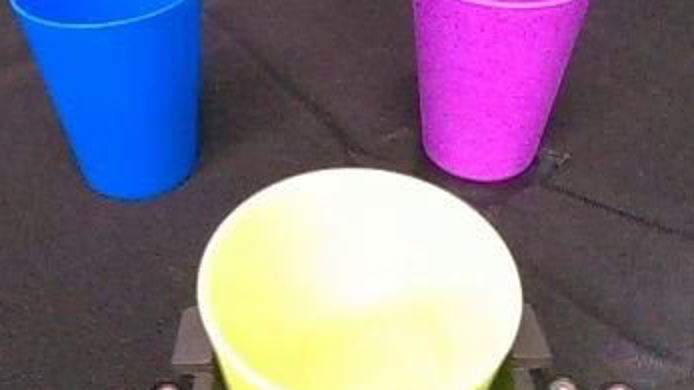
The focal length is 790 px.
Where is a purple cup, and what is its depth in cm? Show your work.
Location: (501, 51)
Edges: (415, 53), (571, 53)
Size in the image = 571 − 415 = 156 px
Physical size ≈ 5.3 cm
Distance = focal length × physical size ÷ size in the image = 790 × 5.3 ÷ 156 = 26.8 cm
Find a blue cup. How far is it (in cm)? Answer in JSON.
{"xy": [123, 71], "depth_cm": 25.1}
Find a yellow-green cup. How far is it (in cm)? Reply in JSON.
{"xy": [361, 301], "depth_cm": 18.7}
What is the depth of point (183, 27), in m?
0.256
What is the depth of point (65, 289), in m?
0.262
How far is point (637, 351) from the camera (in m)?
0.239
